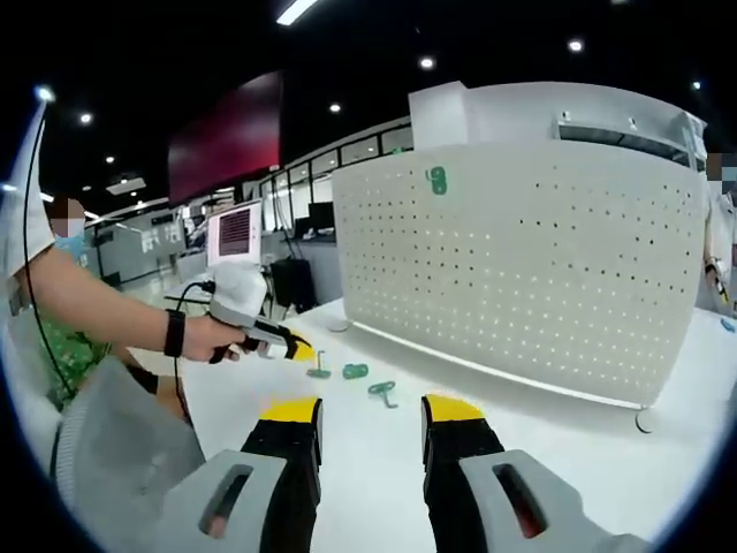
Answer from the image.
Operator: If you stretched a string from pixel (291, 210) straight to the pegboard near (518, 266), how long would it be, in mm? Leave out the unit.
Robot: 5665
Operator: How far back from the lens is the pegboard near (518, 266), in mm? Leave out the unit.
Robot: 301
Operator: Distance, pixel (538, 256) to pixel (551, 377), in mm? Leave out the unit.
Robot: 197
